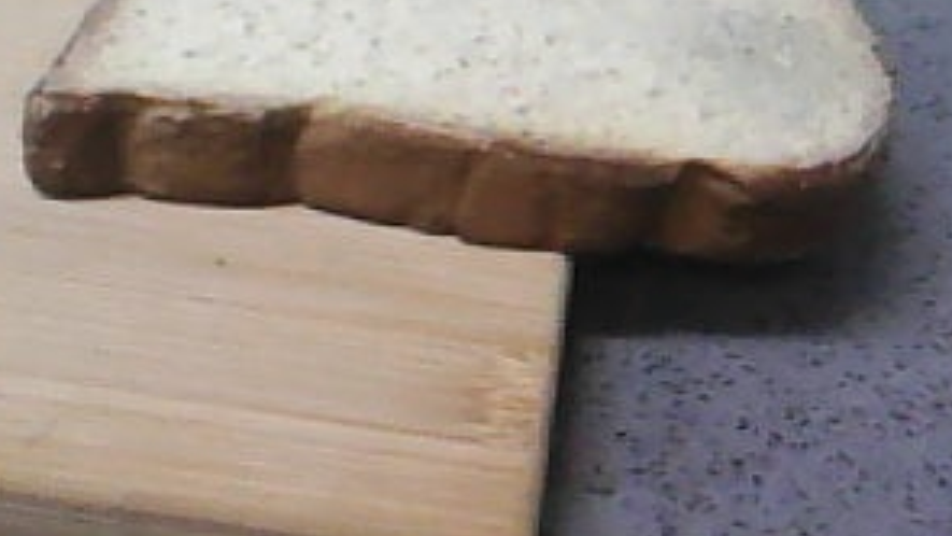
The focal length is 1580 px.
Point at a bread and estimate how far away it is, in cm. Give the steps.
Location: (472, 62)
Endpoints: (78, 26), (887, 107)
Size in pixels = √((887 − 78)² + (107 − 26)²) = 813 px
Real size ≈ 13.6 cm
Distance from the camera = focal length × real size / size in pixels = 1580 × 13.6 / 813 = 26.4 cm
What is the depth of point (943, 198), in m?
0.316
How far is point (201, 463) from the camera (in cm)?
19.8
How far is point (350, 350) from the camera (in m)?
0.222
